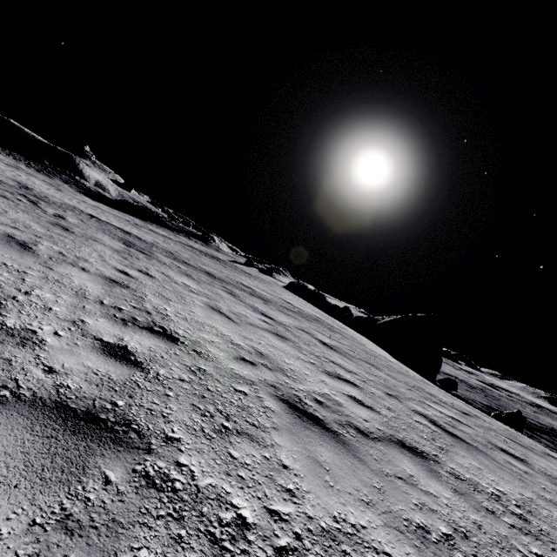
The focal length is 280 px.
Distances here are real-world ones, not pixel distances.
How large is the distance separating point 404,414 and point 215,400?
4392mm

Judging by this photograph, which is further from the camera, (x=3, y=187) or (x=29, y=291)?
(x=3, y=187)

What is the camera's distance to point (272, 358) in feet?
17.7

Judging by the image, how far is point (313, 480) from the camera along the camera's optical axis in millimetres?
2428

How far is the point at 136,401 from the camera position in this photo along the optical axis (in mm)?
2373

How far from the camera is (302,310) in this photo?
18.7 meters

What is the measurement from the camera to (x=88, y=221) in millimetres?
12797

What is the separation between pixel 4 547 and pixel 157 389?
5.08ft

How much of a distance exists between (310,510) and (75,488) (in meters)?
1.57

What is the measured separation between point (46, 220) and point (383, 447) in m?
10.4

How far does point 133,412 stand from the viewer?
223 centimetres

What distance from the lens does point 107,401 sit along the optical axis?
7.27 ft

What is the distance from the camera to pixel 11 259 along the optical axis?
417 centimetres

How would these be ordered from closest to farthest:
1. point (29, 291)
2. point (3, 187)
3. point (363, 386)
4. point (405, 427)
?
point (29, 291) < point (405, 427) < point (363, 386) < point (3, 187)

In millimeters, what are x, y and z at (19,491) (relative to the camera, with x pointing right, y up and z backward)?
(-1260, -1036, -1355)

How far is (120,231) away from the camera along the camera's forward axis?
14766 millimetres

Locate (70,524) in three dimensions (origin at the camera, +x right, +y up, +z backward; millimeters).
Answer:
(-984, -1166, -1320)

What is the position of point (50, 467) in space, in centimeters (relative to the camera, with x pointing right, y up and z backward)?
(-125, -104, -153)

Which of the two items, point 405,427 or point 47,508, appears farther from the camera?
point 405,427

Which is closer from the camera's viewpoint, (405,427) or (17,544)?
(17,544)

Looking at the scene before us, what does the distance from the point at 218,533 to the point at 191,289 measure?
7262 mm

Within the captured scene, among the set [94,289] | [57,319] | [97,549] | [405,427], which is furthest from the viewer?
[405,427]

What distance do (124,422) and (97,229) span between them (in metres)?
12.0
